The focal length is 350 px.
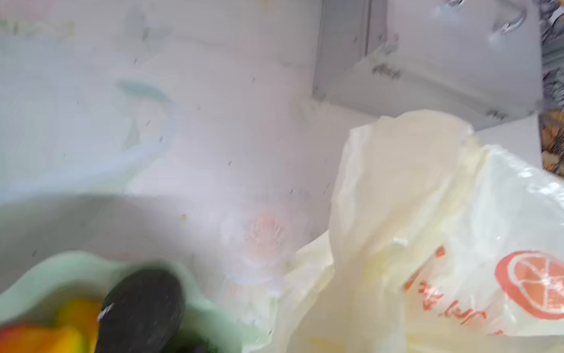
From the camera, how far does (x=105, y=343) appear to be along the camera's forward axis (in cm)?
27.0

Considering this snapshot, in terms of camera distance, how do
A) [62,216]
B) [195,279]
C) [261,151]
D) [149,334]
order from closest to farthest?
[149,334], [62,216], [195,279], [261,151]

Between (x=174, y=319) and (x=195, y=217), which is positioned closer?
(x=174, y=319)

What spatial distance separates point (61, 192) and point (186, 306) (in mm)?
152

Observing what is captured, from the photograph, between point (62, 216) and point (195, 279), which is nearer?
point (62, 216)

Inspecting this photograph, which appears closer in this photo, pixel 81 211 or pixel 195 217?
pixel 81 211

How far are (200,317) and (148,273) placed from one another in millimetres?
59

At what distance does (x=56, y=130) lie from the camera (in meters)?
0.367

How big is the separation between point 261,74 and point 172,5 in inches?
4.61

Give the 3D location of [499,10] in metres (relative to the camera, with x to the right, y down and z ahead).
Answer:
(0.263, -0.188, 0.373)

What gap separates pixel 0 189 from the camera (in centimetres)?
34.9

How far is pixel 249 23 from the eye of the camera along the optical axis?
1.449ft

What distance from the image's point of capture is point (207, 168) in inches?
15.99

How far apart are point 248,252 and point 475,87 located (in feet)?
1.015

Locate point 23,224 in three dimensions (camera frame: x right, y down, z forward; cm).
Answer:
(-21.5, 3.7, 35.2)

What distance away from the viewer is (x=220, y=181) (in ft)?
1.343

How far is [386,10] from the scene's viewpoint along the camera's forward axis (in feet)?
1.050

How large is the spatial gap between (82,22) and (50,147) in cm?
12.0

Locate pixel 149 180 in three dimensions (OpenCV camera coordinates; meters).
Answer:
(-0.128, 0.002, 0.387)

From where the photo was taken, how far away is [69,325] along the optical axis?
29.3 centimetres

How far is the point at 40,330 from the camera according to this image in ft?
0.959

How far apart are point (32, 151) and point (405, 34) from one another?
35.5 centimetres

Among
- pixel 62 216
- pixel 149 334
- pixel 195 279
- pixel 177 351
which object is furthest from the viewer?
pixel 195 279
